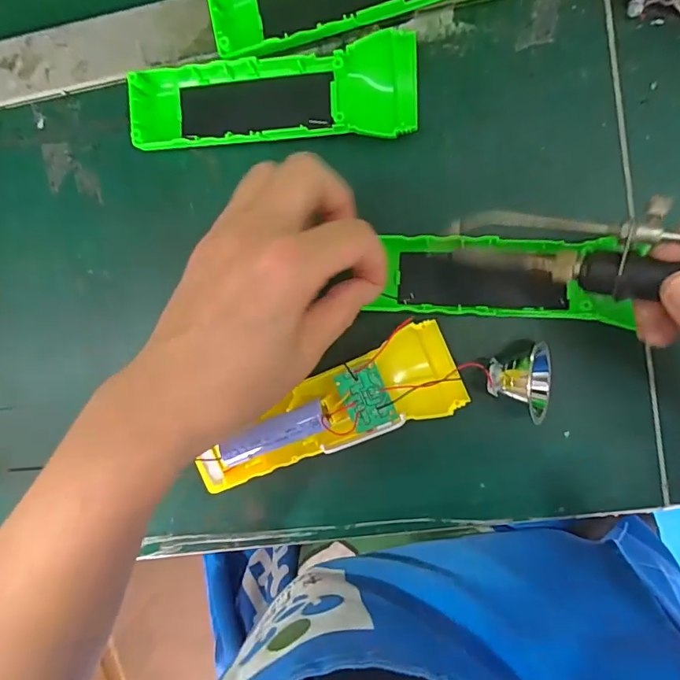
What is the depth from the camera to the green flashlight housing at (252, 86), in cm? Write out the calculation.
Edges: (127, 97), (417, 82)
True size across the line of sight: about 16.4 cm
Size in the image = sqrt((417 - 127)^2 + (97 - 82)^2) = 290 px
Focal length: about 470 px
Depth = focal length * true size / size in the image = 470 * 16.4 / 290 = 26.6 cm
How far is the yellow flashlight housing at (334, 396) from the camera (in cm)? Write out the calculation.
Edges: (197, 470), (452, 358)
True size across the line of sight: about 16.2 cm
Size in the image = sqrt((452 - 197)^2 + (470 - 358)^2) = 279 px
Depth = focal length * true size / size in the image = 470 * 16.2 / 279 = 27.3 cm
